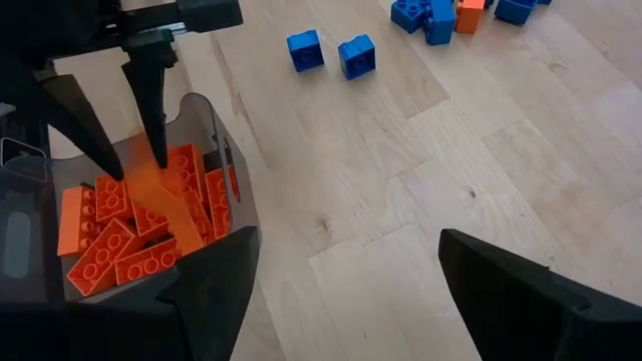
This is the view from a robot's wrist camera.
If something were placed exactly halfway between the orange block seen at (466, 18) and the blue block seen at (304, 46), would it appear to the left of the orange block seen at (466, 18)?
yes
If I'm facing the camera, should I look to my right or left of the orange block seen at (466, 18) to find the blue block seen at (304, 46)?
right
